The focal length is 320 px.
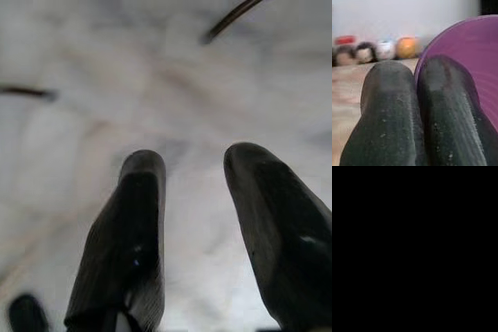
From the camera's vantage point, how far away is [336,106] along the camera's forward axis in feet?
2.201

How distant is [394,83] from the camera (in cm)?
8.1

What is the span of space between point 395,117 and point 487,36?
0.068m

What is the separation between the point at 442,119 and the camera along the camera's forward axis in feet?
0.229

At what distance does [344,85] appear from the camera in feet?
2.639

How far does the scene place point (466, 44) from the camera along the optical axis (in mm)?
123

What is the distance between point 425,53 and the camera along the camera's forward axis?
11.1 cm

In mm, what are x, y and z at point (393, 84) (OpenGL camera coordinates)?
(-6, 0, -80)

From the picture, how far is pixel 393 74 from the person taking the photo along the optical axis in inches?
3.39

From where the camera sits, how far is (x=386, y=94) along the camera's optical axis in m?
0.076

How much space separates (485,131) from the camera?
2.65 inches

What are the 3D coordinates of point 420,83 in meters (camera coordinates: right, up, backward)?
(0.002, 0.000, -0.091)

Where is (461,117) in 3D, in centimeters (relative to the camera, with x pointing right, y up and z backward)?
(1.0, -0.7, -6.9)
